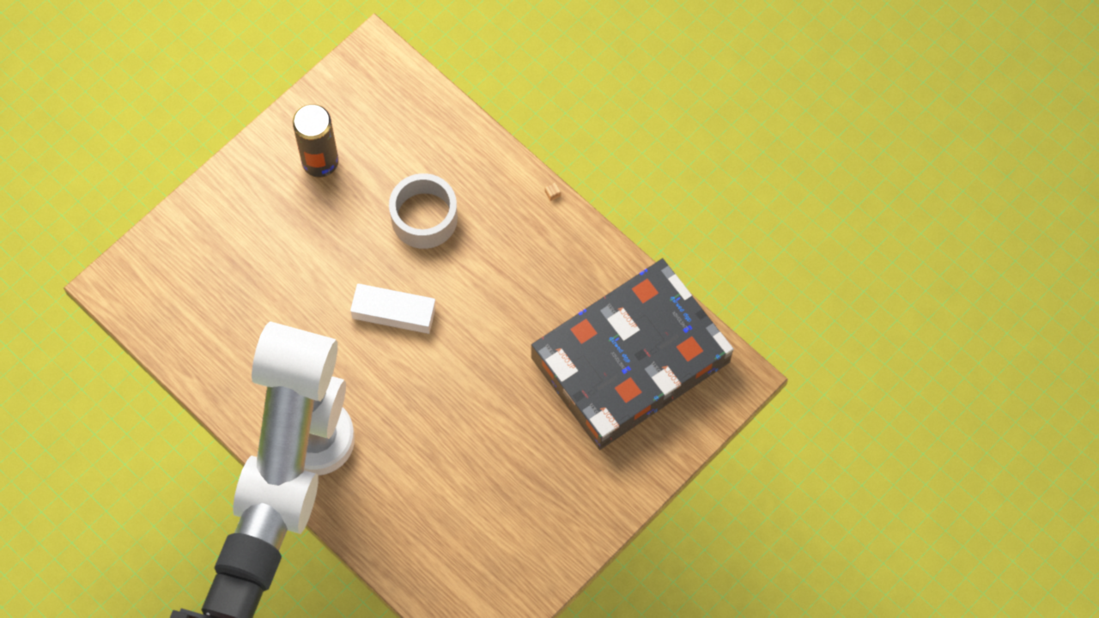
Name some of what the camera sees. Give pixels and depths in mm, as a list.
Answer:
- can (315, 140): 3005 mm
- box (631, 353): 2972 mm

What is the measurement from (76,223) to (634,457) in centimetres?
145.5

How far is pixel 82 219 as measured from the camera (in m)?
4.00

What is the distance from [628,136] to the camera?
13.363ft

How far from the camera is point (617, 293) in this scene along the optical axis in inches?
118.19

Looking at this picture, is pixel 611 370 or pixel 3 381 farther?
pixel 3 381

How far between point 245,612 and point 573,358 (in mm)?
584

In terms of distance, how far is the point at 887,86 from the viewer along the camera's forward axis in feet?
13.50

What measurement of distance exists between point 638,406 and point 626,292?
0.16 metres

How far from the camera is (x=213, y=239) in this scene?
3.09m

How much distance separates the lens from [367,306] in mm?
3022

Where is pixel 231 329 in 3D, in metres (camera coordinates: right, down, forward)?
(-0.438, 0.028, 3.040)

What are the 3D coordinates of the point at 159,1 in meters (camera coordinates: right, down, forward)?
(-0.737, -0.581, 4.166)

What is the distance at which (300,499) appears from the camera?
8.882ft

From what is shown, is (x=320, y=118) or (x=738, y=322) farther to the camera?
(x=738, y=322)

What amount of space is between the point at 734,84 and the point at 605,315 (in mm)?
1230

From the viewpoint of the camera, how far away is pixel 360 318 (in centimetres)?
304.1
